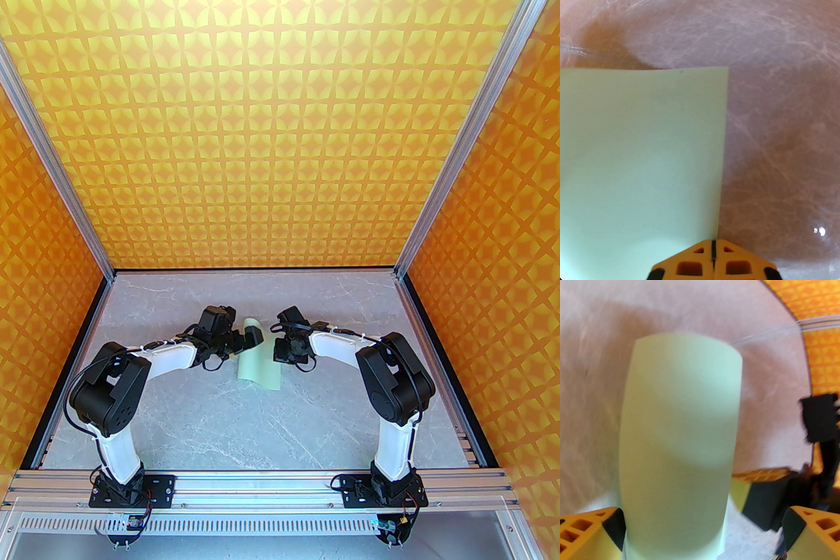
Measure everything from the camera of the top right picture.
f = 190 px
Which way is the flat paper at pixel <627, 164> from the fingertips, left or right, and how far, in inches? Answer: 2.0 in left.
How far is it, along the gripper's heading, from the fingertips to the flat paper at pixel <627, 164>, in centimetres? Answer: ~2.8 cm.
